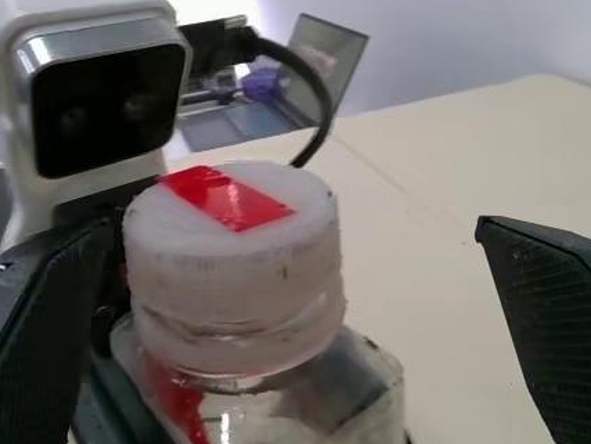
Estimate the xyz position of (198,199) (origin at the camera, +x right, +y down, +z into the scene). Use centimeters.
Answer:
(-2.0, -0.5, 10.9)

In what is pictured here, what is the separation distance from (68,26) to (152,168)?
0.048 m

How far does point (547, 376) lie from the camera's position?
0.286 ft

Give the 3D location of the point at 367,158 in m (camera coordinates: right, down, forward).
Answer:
(0.081, -0.074, 0.635)

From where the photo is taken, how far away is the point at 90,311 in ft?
0.286

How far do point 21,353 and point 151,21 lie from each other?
9.0 centimetres

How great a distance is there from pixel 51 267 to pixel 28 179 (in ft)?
0.238

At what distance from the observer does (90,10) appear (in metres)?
0.119

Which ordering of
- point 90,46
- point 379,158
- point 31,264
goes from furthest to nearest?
point 379,158 > point 90,46 > point 31,264

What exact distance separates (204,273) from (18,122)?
0.217ft

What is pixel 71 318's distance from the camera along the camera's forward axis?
3.08 inches

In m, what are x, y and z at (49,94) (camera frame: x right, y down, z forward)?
(-0.054, -0.028, 0.114)

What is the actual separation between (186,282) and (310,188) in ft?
0.109

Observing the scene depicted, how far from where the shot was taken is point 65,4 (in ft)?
0.382

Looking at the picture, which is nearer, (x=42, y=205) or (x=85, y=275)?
(x=85, y=275)

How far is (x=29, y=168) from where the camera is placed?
0.131 metres

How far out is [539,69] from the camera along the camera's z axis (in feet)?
2.725

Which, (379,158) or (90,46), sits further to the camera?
(379,158)

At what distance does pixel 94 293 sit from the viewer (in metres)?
0.089

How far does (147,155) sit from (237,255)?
0.071 m

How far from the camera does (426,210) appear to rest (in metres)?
0.530

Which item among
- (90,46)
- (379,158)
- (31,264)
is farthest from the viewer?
(379,158)

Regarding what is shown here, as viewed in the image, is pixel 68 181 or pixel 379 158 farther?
pixel 379 158
